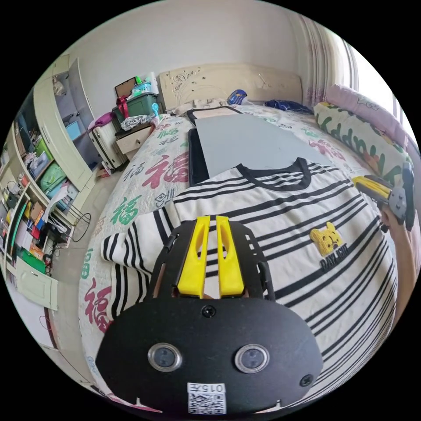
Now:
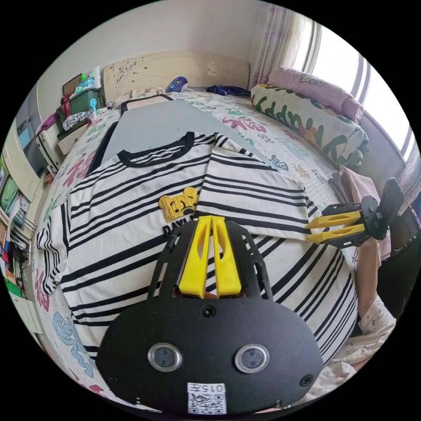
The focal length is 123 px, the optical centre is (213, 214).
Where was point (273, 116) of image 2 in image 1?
[339, 139]
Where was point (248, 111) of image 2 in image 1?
[318, 132]
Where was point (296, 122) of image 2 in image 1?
[361, 148]
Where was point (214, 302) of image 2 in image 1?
on the gripper
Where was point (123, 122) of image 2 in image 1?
[205, 130]
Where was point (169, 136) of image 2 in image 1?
[278, 157]
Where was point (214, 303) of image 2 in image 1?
on the gripper
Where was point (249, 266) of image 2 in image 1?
on the gripper
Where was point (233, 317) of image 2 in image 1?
on the gripper
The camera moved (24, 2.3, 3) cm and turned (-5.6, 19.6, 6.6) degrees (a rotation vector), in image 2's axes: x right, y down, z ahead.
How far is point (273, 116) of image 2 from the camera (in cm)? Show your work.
Same point in image 1: (339, 139)
Lens distortion: too large to triangulate
Estimated depth ≈ 80.5 cm
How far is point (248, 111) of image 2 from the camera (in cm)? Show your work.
Same point in image 1: (318, 132)
Lens distortion: too large to triangulate
Estimated depth ≈ 79.2 cm
